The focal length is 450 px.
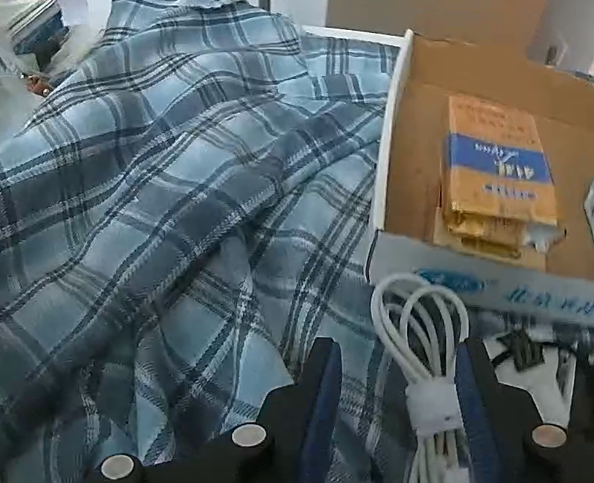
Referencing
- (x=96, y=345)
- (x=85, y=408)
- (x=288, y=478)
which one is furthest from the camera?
(x=96, y=345)

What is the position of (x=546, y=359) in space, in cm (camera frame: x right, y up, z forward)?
(9.9, -4.9, 15.7)

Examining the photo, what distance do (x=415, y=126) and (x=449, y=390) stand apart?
175 millimetres

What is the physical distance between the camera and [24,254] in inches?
6.97

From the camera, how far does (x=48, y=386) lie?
0.148 meters

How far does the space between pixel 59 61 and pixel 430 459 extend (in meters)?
0.386

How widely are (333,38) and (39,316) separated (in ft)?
0.939

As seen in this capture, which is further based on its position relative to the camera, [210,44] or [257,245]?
[210,44]

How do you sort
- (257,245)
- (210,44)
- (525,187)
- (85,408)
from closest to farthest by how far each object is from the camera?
(85,408) < (525,187) < (257,245) < (210,44)

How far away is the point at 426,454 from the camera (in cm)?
14.9

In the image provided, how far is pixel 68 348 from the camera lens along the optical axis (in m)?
0.160

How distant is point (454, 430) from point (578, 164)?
214mm

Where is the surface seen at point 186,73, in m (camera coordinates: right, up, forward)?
(-0.073, 0.103, 0.264)

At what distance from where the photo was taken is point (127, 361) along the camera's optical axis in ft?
0.543

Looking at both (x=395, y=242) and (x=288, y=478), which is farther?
(x=395, y=242)

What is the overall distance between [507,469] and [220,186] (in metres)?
0.173

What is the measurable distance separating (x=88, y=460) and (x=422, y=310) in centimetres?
14.8

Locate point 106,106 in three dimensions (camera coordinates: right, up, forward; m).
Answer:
(-0.107, 0.071, 0.222)

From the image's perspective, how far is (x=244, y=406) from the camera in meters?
0.154

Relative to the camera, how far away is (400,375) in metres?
0.181

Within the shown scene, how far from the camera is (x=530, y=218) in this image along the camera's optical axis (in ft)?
0.566

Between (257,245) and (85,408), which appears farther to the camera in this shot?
(257,245)

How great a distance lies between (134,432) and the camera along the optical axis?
14.6 centimetres
